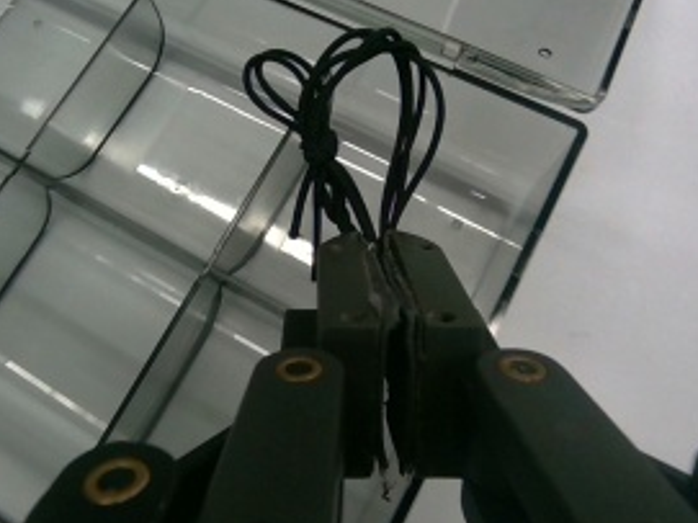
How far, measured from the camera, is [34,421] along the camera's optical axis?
5.81 inches

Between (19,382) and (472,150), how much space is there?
141mm

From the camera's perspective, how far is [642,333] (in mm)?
148

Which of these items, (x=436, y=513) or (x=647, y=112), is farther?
(x=647, y=112)

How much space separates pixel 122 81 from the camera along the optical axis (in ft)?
0.533

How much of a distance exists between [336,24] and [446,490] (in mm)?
136

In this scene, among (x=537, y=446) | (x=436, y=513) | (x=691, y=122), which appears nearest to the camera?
(x=537, y=446)

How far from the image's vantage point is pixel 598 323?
14.9 cm

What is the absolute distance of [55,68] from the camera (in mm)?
172

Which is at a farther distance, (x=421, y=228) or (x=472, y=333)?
(x=421, y=228)

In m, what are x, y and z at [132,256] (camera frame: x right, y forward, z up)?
(-0.061, 0.155, 0.002)

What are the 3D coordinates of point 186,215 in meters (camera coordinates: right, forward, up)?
(-0.046, 0.157, 0.013)

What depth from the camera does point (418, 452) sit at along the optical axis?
7.9 centimetres

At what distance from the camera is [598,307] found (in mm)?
150

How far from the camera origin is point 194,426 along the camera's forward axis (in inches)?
5.68

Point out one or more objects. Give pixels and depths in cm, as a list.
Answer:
- open lid (452, 1): 17.0 cm

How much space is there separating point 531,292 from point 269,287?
7.0 centimetres

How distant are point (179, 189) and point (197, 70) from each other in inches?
1.52
